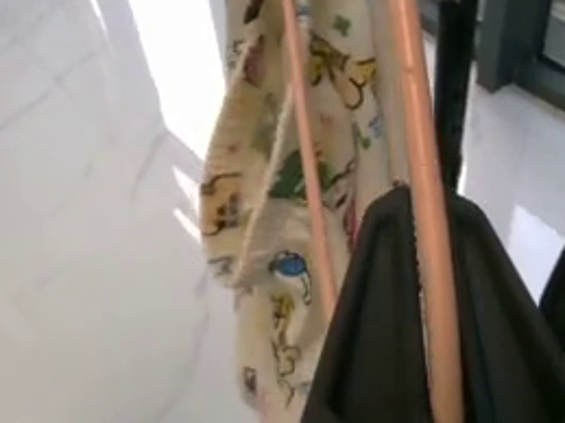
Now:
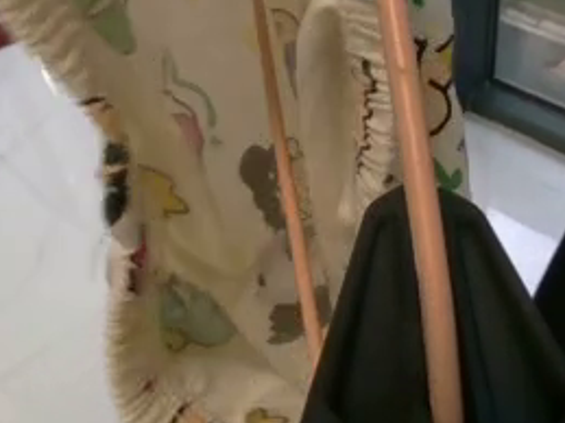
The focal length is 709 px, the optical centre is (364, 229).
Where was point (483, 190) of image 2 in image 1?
[514, 172]
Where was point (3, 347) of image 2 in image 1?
[41, 256]
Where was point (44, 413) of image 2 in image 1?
[74, 320]
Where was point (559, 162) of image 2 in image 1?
out of view
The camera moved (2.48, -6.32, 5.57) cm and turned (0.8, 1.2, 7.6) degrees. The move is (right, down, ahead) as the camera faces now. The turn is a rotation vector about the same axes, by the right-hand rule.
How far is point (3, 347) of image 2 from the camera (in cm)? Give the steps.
Match in image 1: (41, 256)
Lens distortion: small
Without the rotation = (41, 256) rotated by (-0.8, -1.2, -7.6) degrees = (30, 310)
Shift in y = 310 - 347 = -37 px
Pixels from centre = 310 - 229 = 81 px
Depth = (focal length * move down - pixels from centre * move ahead) / shift = (709 * (-6.32) - 81 * 5.57) / (-37) = (-4480.88 - 451.17) / (-37) = -4932.05 / (-37) = 133.3 cm
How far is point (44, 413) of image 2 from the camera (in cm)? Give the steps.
Match in image 1: (74, 320)
Lens distortion: small
Without the rotation = (74, 320) rotated by (-0.8, -1.2, -7.6) degrees = (71, 370)
Shift in y = 370 - 413 = -43 px
Pixels from centre = 370 - 229 = 141 px
Depth = (focal length * move down - pixels from centre * move ahead) / shift = (709 * (-6.32) - 141 * 5.57) / (-43) = (-4480.88 - 785.37) / (-43) = -5266.25 / (-43) = 122.5 cm
